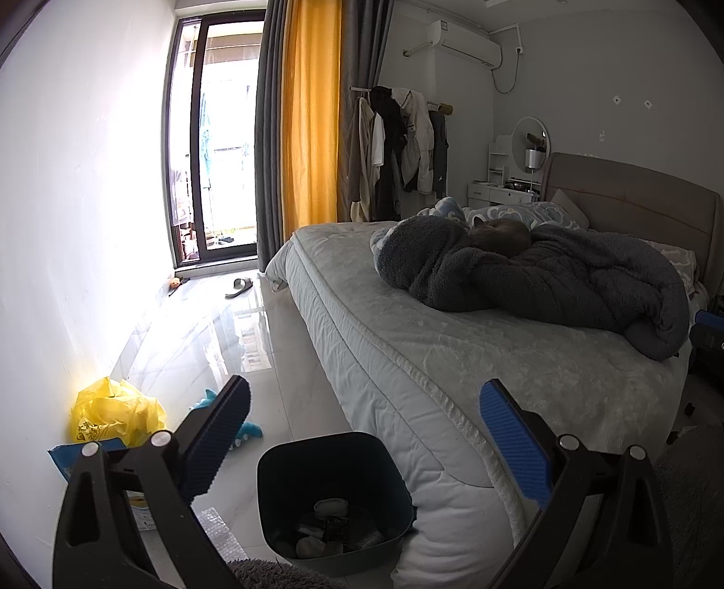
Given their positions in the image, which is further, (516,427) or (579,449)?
(516,427)

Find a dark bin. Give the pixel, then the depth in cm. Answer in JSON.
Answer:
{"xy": [335, 491], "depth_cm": 52.9}

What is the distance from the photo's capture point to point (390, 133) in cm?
176.6

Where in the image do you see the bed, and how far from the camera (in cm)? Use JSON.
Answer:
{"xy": [459, 363], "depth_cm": 38.9}

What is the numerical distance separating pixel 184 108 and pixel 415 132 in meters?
1.855

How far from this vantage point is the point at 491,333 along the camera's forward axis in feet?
1.568

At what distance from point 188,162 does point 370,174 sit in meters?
1.450

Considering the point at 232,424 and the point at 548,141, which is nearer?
the point at 232,424

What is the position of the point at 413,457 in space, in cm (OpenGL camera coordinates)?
(6.8, -21.7, -33.7)

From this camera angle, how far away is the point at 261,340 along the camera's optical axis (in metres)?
1.243

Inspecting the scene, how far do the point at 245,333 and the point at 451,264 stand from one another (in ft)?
3.524

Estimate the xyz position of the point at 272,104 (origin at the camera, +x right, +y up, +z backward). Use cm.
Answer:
(-61.0, 128.8, -158.2)

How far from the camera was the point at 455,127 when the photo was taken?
227.8 cm

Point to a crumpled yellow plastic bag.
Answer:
[115, 417]

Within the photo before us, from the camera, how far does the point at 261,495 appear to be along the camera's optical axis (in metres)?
0.337

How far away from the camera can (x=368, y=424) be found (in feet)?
1.566

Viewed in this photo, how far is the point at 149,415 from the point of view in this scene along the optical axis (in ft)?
2.092

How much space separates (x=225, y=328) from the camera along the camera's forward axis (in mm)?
1322

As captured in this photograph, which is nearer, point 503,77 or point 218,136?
point 218,136

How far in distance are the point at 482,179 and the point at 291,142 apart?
1898 mm
